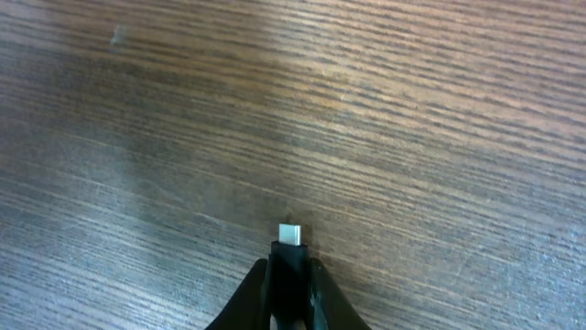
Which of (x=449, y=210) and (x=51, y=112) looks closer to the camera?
(x=449, y=210)

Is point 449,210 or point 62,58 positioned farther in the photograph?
point 62,58

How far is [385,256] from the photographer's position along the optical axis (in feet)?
0.312

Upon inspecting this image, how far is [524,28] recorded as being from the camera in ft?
0.302

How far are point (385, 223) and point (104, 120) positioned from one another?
107 mm

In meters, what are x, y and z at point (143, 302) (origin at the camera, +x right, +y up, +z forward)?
(-0.053, -0.050, 0.106)

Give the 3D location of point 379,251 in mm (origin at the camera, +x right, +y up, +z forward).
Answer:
(29, -28, 95)

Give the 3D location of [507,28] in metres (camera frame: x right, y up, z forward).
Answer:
(0.069, 0.043, 0.093)

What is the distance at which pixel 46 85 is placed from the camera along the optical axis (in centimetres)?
11.5

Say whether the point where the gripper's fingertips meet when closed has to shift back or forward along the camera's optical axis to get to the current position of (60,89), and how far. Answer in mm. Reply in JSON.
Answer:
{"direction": "forward", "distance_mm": 19}

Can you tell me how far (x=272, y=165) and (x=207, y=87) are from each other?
0.120 feet

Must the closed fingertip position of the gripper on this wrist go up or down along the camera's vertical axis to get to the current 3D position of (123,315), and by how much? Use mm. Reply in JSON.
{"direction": "down", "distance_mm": 20}

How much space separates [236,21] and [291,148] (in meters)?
0.050

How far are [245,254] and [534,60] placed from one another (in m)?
0.111

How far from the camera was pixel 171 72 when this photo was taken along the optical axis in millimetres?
108

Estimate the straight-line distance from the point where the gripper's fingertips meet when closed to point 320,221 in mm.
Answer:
19

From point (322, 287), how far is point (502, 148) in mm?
71

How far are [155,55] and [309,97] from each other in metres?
0.060

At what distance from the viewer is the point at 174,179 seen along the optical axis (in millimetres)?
106

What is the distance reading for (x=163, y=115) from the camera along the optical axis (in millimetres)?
107

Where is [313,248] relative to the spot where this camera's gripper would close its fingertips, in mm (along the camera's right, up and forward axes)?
(8, 7, 3)

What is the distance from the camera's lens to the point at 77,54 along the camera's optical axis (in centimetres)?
11.3

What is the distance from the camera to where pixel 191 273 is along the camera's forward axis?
10.3cm

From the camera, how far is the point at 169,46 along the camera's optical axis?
0.355 feet
